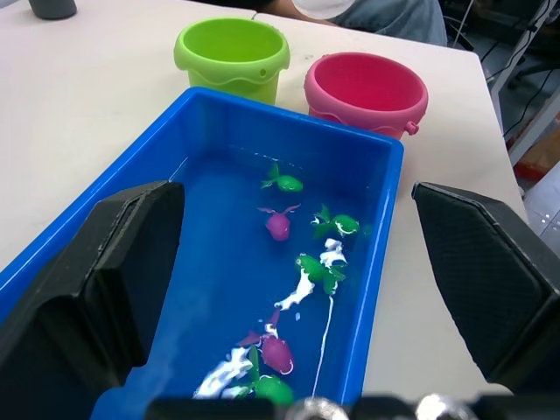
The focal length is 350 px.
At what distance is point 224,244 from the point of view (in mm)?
279

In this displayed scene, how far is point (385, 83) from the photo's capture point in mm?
362

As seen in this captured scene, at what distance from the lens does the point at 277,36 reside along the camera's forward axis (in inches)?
14.53

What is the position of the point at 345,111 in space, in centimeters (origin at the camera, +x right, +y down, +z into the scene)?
(5.5, -8.3, 29.5)

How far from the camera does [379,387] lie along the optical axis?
0.220 metres

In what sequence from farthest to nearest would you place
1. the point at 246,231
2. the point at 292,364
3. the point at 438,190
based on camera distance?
1. the point at 246,231
2. the point at 292,364
3. the point at 438,190

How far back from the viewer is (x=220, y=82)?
325mm

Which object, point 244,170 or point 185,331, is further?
point 244,170

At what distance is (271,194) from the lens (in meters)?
0.319

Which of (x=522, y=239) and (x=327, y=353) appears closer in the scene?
(x=522, y=239)

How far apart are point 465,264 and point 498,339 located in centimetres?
1.6

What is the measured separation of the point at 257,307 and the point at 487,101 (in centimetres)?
46.9

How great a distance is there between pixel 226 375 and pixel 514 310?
0.619ft

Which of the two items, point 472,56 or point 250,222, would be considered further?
point 472,56

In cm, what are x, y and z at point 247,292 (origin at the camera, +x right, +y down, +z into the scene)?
(-2.5, 6.2, 25.1)

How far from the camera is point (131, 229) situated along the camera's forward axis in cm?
6.5

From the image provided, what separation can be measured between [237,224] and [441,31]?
0.874m

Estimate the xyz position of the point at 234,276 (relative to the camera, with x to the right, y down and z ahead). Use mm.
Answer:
(-36, 52, 259)

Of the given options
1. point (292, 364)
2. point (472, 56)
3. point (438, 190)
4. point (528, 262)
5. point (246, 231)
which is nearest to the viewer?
point (528, 262)

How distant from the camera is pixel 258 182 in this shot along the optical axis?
328mm

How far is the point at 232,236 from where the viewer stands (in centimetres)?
28.5

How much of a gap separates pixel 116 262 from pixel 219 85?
0.298 m

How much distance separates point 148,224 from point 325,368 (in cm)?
18.7
